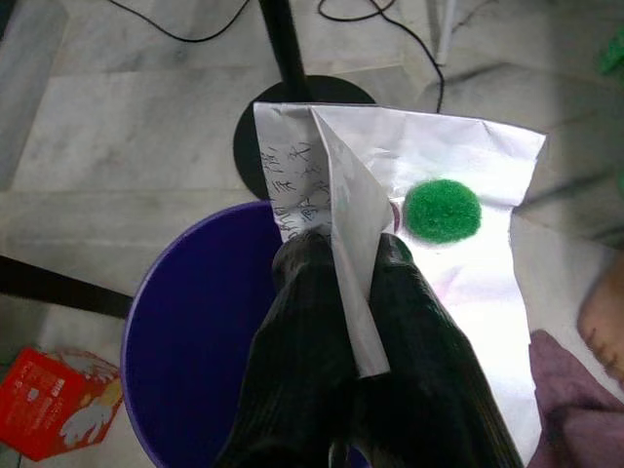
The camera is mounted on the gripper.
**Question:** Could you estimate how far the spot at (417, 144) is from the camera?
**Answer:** 4.3 in

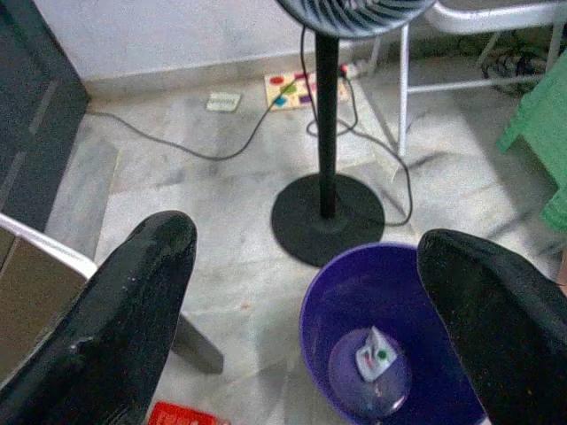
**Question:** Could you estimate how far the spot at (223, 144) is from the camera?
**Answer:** 43.4 in

